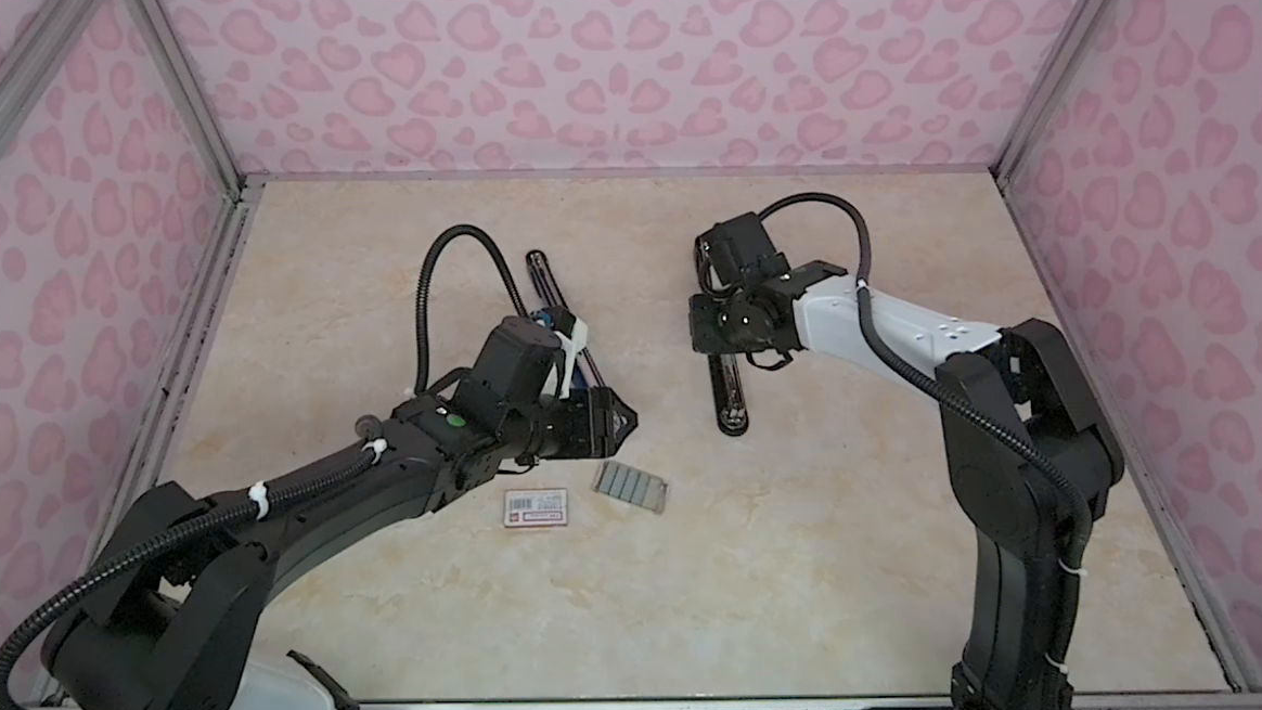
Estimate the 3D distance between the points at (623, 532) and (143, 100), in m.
0.802
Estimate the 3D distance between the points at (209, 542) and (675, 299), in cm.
71.3
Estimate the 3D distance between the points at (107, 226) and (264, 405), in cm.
28.3
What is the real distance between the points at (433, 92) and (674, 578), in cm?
70.5
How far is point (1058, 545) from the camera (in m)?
0.554
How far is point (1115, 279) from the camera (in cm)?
105.4
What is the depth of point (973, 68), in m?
1.132
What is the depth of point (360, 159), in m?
1.240
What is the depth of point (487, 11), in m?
1.056
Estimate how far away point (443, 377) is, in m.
0.690
